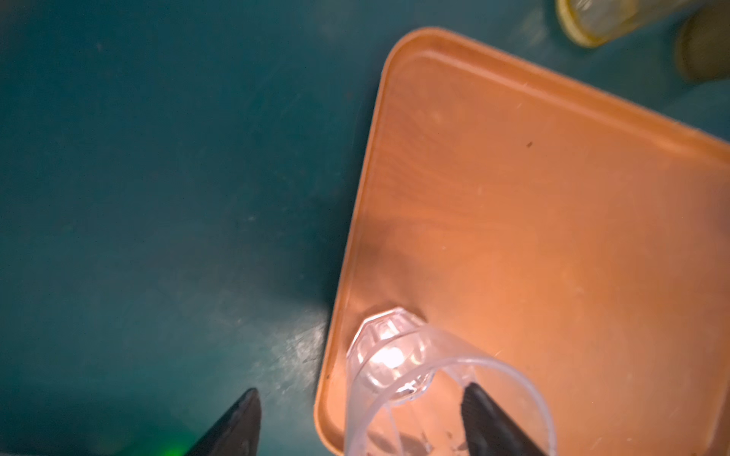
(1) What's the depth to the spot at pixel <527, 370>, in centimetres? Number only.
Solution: 20
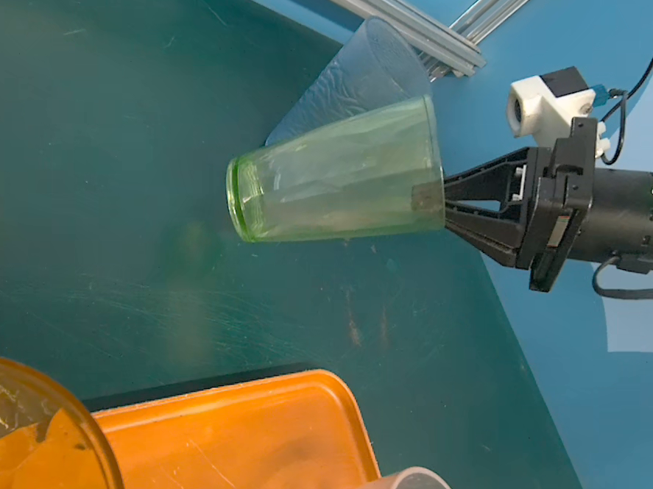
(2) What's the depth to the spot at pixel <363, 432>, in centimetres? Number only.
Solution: 39
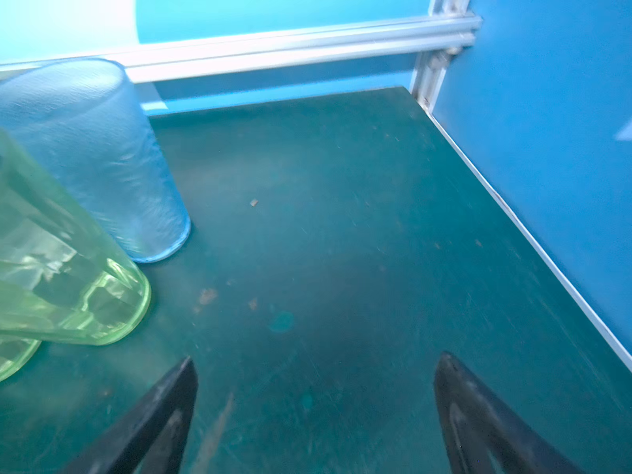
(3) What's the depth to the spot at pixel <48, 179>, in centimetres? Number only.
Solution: 13
